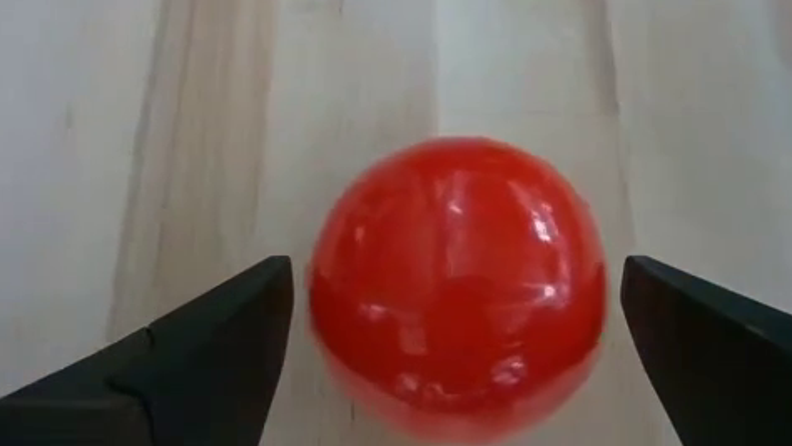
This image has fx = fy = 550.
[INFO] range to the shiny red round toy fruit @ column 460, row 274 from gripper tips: 24 mm
